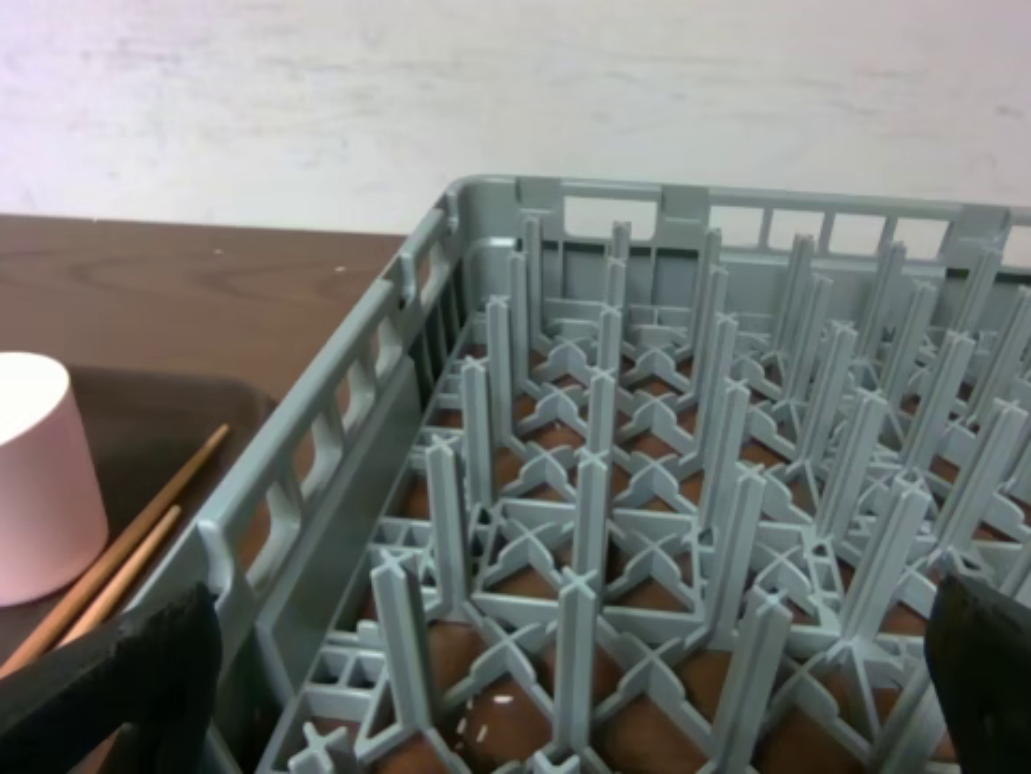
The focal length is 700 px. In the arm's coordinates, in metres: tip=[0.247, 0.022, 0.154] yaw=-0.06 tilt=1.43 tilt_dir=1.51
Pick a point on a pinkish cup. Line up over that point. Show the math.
Pinkish cup: at (1, 523)
Where the gripper would land: below the picture
Offset right in the picture ≈ -0.213 m
Offset up in the picture ≈ 0.125 m
Picture right, in the arm's axes = (cos(yaw), sin(yaw)) = (cos(-0.06), sin(-0.06)) = (0.998, -0.060)
Picture up, in the arm's axes = (-sin(yaw), cos(yaw)) = (0.060, 0.998)
Move = offset right * picture right + offset up * picture up = -0.213 * (0.998, -0.060) + 0.125 * (0.060, 0.998) = (-0.205, 0.138) m
Target = tip + move = (0.247, 0.022) + (-0.205, 0.138) = (0.042, 0.160) m
Distance to move = sqrt((-0.205)^2 + 0.138^2) = 0.247 m
Already lined up (within 0.02 m)? 0.247 >= 0.02, so no
